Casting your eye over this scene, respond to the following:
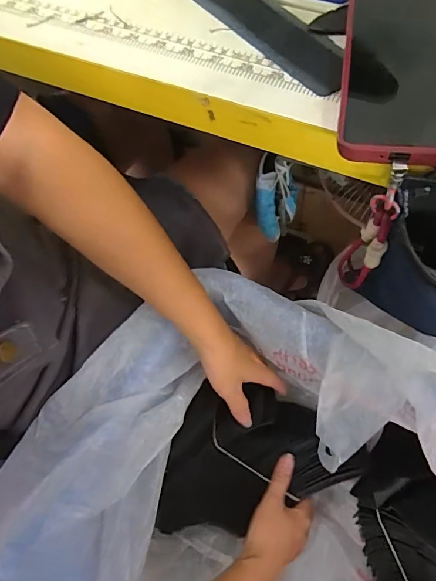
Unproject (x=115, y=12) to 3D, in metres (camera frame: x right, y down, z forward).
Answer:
(-0.083, -0.235, 0.353)

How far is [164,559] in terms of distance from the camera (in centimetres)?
51.7

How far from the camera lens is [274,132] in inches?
11.70

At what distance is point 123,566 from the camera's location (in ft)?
1.321

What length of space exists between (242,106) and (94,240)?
0.152 m

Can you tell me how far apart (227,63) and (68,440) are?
33.7cm

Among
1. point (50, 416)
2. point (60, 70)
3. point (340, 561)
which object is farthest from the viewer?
point (340, 561)

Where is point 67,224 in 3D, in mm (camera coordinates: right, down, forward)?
(-110, -50, 323)

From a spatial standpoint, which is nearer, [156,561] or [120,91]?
[120,91]

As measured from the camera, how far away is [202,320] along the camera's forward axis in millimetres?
379

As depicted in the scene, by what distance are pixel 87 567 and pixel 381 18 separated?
544 mm

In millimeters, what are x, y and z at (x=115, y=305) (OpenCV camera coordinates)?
(-98, 15, 425)

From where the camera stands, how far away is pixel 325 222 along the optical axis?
1.164m

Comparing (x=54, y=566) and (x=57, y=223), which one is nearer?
(x=57, y=223)

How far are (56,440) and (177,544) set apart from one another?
25.7 cm

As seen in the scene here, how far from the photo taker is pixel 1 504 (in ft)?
1.144

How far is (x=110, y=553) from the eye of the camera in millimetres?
394

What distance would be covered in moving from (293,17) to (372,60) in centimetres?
9.0

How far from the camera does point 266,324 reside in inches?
15.86

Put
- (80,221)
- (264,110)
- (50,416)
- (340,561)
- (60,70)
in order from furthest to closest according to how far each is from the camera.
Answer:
(340,561), (50,416), (60,70), (80,221), (264,110)

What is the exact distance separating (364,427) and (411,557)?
17.7 cm

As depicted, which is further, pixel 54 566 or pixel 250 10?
pixel 54 566

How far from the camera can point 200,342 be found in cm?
39.0
